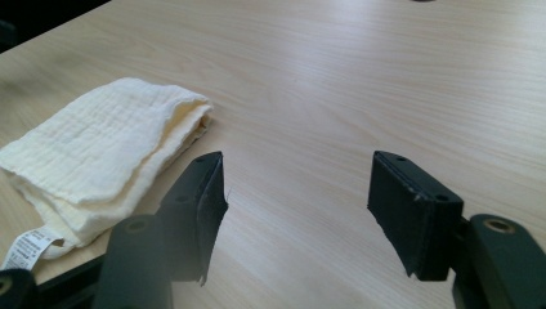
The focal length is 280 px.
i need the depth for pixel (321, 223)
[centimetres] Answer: around 17.9 centimetres
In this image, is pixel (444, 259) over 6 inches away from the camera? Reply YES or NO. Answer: NO
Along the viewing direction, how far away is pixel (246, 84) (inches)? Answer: around 11.6 inches
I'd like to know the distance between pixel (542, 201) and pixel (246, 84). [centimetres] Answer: around 24.9 centimetres
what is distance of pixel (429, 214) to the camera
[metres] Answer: around 0.068 metres
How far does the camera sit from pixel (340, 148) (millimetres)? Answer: around 217 millimetres
